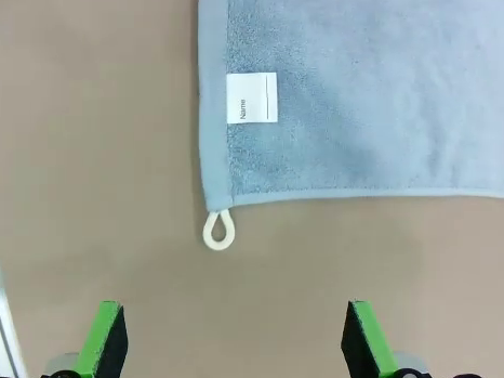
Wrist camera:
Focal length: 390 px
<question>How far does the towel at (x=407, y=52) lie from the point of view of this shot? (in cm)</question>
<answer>25.1 cm.</answer>
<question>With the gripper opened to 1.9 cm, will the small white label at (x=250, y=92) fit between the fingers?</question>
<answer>no</answer>
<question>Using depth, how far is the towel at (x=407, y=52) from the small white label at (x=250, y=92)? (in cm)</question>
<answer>It comes to 12.5 cm.</answer>
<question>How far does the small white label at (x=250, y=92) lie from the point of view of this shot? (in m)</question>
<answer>That's 0.244 m.</answer>
